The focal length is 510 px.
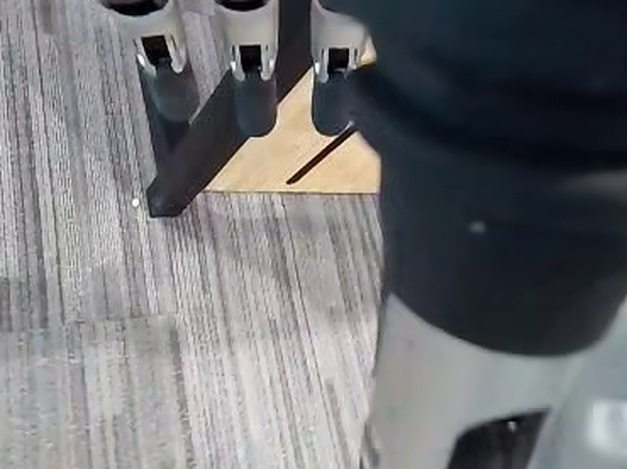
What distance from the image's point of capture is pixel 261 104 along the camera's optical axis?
7.51 inches

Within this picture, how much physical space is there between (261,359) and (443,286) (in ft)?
2.03

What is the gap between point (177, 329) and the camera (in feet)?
2.06

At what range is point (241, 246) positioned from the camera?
28.22 inches

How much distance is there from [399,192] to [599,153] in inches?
0.99

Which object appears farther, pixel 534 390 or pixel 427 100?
pixel 534 390

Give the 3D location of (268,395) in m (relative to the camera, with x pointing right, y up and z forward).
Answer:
(-0.058, -0.209, 0.657)

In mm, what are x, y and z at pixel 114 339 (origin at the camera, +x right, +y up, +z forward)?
(-231, -122, 591)

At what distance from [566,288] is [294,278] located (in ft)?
2.21

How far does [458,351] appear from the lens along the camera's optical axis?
83 mm

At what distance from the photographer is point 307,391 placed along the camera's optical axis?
68.5 cm

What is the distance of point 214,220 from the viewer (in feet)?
2.33

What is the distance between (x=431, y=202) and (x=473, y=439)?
5.1cm

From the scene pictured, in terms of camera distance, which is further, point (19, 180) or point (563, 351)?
point (19, 180)

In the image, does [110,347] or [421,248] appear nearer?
[421,248]

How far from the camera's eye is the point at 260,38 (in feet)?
0.52

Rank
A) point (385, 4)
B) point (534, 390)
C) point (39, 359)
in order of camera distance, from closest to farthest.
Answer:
point (385, 4)
point (534, 390)
point (39, 359)

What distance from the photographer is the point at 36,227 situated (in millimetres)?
594

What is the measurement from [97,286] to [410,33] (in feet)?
2.00

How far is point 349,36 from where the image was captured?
0.502 ft

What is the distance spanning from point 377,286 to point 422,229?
745mm

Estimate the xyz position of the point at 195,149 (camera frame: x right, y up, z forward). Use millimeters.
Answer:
(-123, 88, 535)

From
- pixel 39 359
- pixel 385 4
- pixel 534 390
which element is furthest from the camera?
pixel 39 359
